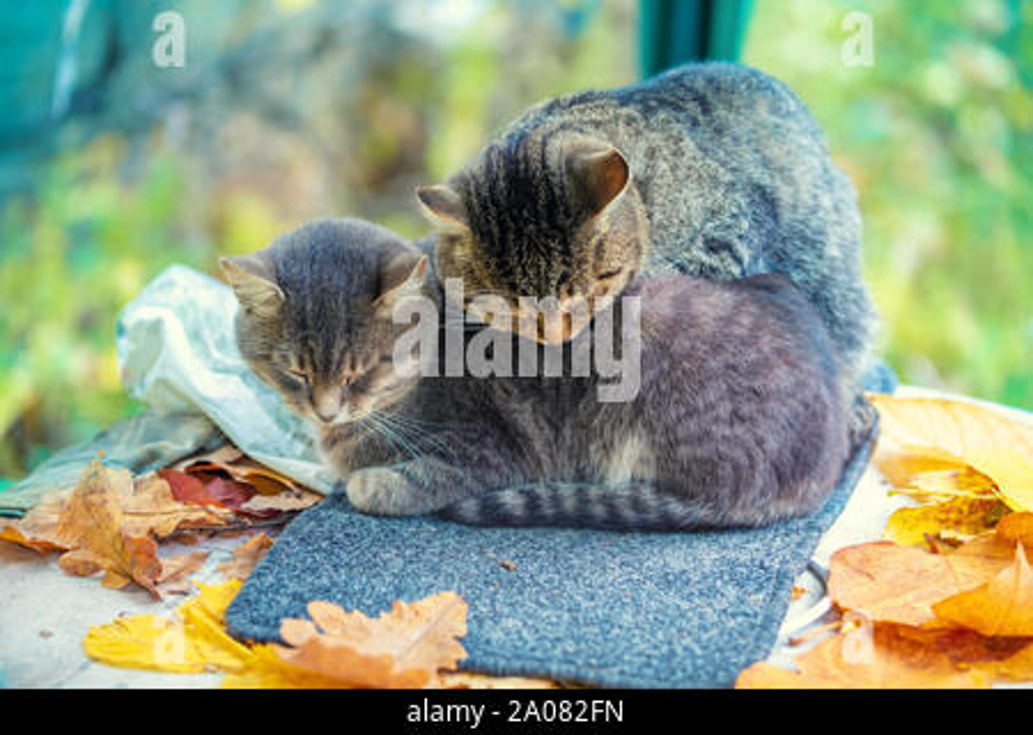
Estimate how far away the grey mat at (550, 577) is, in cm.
98.9
